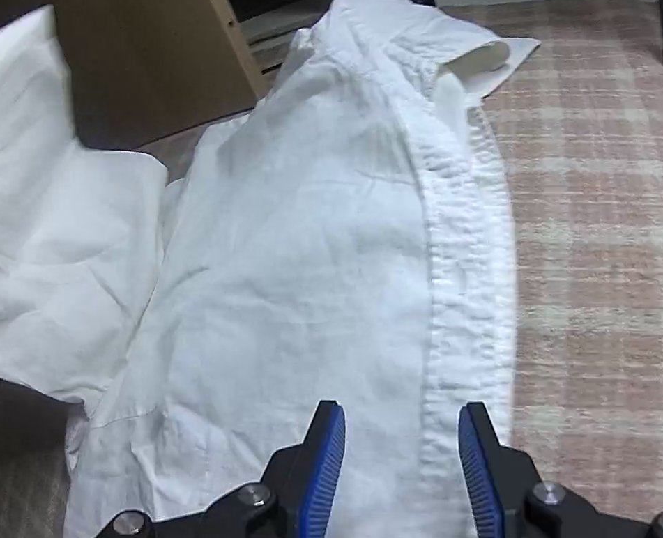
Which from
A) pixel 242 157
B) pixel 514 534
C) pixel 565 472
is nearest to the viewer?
pixel 514 534

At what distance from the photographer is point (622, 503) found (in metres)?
0.103

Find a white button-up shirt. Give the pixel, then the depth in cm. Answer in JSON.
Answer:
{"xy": [316, 228], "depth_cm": 21.0}

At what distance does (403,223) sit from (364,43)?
0.126m

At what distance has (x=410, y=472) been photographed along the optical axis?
138 millimetres

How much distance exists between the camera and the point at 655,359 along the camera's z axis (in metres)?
0.121

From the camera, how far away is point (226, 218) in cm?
24.7

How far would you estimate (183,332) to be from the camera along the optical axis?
21.0 cm

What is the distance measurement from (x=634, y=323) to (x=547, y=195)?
0.074 metres

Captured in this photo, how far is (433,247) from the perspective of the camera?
0.180m

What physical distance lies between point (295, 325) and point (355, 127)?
113mm

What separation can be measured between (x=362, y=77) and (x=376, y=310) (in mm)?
139

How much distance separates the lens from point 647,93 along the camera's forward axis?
181 mm

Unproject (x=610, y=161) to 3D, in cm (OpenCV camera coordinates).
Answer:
(13.3, -5.6, 17.2)

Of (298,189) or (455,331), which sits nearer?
(455,331)

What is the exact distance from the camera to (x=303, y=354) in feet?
0.587

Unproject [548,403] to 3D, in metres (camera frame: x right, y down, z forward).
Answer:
(0.077, 0.048, 0.134)

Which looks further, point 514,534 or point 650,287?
point 650,287
